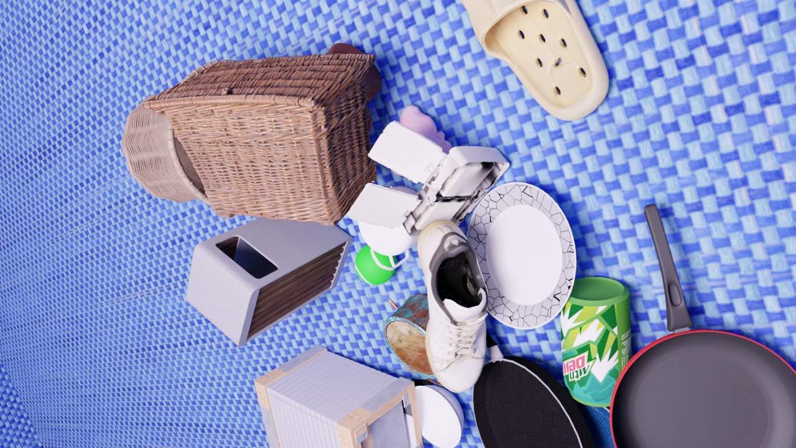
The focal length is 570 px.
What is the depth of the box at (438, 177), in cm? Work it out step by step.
Edge pixels: (368, 155), (490, 188)
Real span ≈ 16.3 cm
Apparent span = √((490 - 368)² + (188 - 155)²) = 126 px
Distance = focal length · real span / apparent span = 570 · 16.3 / 126 = 73.7 cm
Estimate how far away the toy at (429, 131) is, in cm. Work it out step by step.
Edge pixels: (401, 112), (452, 146)
Real span ≈ 8.5 cm
Apparent span = √((452 - 401)² + (146 - 112)²) = 61 px
Distance = focal length · real span / apparent span = 570 · 8.5 / 61 = 79.4 cm
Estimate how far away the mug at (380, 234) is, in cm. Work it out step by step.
Edge pixels: (392, 187), (393, 269)
Real span ≈ 12.0 cm
Apparent span = √((393 - 392)² + (269 - 187)²) = 82 px
Distance = focal length · real span / apparent span = 570 · 12.0 / 82 = 83.4 cm
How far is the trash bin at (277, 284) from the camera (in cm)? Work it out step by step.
Edge pixels: (201, 314), (339, 227)
Real span ≈ 25.7 cm
Apparent span = √((339 - 201)² + (314 - 227)²) = 163 px
Distance = focal length · real span / apparent span = 570 · 25.7 / 163 = 89.9 cm
